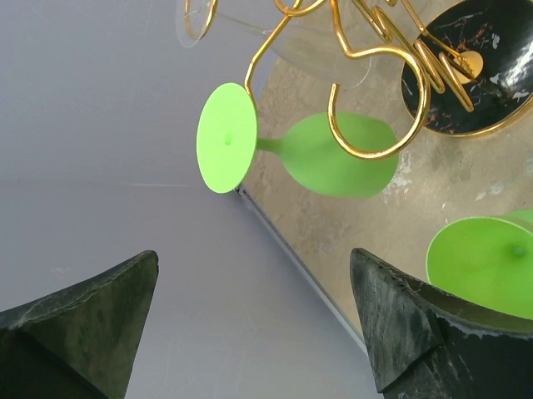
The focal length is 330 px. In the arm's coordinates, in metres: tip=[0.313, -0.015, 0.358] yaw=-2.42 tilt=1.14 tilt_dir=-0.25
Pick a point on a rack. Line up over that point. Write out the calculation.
Rack: at (379, 50)
Spot straight below the gripper: (490, 227)
Error right in the picture ~ 0.043 m (measured in the arm's xy plane; from this camera angle, the point appears left of the landing spot)
Error up in the picture ~ 0.091 m
Picture right, in the arm's axes = (cos(yaw), sin(yaw)) = (cos(-2.42), sin(-2.42)) = (-0.751, -0.661)
Picture up, in the arm's axes = (-sin(yaw), cos(yaw)) = (0.661, -0.751)
Move = error right * picture right + error up * picture up = 0.043 * (-0.751, -0.661) + 0.091 * (0.661, -0.751) = (0.028, -0.097) m
Target = tip + move = (0.313, -0.015) + (0.028, -0.097) = (0.341, -0.112) m
Length of the move = sqrt(0.028**2 + (-0.097)**2) = 0.101 m
Lined up before moving (within 0.02 m)? 0.101 >= 0.02, so no
